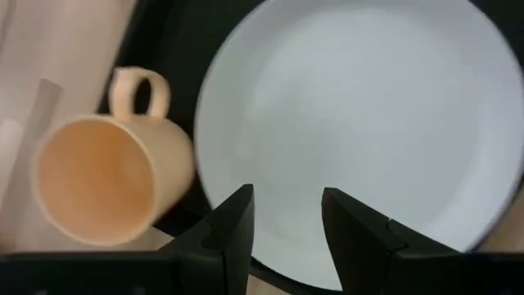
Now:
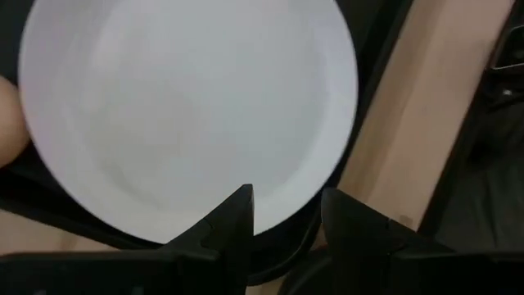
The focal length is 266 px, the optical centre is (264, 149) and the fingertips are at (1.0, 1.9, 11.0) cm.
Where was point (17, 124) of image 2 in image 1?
[189, 167]
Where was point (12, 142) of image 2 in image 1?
[183, 183]
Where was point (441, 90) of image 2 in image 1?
out of view
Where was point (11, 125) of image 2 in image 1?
[185, 167]
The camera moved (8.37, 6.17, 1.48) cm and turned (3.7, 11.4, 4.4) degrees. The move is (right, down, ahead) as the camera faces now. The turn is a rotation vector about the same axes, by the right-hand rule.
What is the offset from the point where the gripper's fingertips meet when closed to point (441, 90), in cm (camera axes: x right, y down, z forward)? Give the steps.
Same point in image 1: out of view, so can't triangulate
Estimated depth ≈ 28.1 cm
Right of the camera ≈ 19.0 cm
Down from the camera ≈ -6.3 cm
From the fingertips = (right, down, depth) - fingertips = (19.0, -6.3, 28.1) - (1.0, 1.9, 11.0) = (18.0, -8.2, 17.1) cm
Would closing now pinch that exact spot? no
